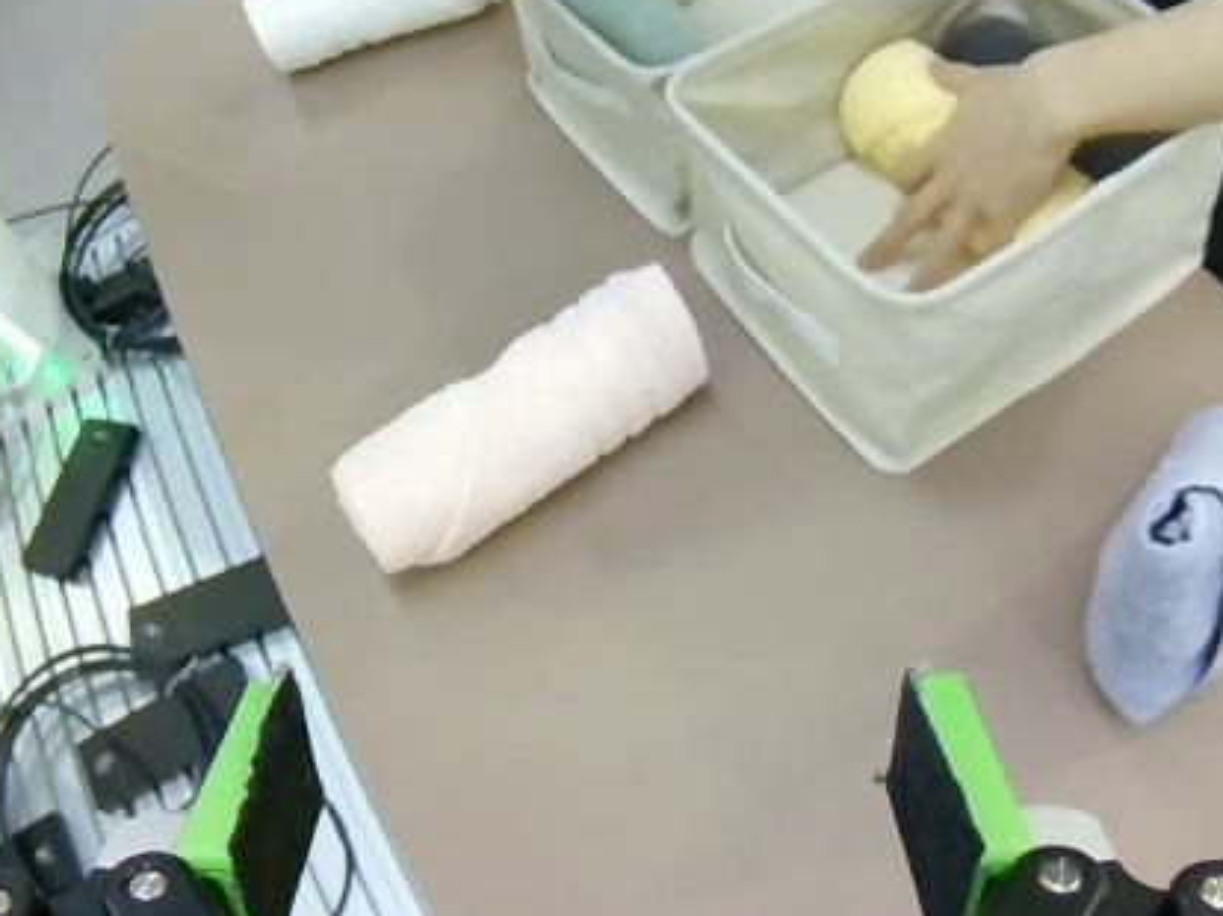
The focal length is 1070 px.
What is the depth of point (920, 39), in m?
0.665
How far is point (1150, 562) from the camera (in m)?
0.353
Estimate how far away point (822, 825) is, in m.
0.491
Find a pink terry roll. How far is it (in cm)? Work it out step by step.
Position in the image: (444, 474)
Edge pixels: (357, 533), (687, 313)
Span in pixels = √((687 − 357)² + (533 − 313)²) = 397 px
Real span ≈ 21.4 cm
Distance from the camera = focal length × real span ÷ span in pixels = 1070 × 21.4 ÷ 397 = 57.7 cm
